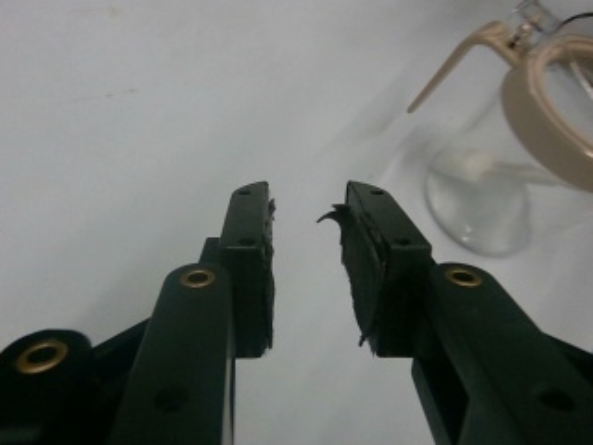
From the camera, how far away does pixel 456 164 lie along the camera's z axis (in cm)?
26.1

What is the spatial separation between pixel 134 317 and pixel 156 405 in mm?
143

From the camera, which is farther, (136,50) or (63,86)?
(136,50)

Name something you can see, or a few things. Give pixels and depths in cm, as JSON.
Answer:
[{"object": "jar", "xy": [555, 139], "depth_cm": 16.9}]

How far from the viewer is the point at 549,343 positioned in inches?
2.45

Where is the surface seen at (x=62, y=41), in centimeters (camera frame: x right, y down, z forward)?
(-14.6, -11.2, 24.2)

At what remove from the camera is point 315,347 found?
194 mm

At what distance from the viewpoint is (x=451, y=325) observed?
0.221ft

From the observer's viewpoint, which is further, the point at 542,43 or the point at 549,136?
the point at 542,43

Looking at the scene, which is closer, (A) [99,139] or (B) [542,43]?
(B) [542,43]

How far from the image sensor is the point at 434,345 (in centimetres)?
7.7

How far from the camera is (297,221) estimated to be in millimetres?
222

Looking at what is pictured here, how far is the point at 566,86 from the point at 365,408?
0.571 feet

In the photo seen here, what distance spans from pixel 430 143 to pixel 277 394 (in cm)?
18.7

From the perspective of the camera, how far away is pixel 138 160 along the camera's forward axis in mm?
218

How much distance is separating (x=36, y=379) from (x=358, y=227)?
0.072 m

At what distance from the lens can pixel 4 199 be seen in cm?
19.1

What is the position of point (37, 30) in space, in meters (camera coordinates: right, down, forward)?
(-0.161, -0.119, 0.242)
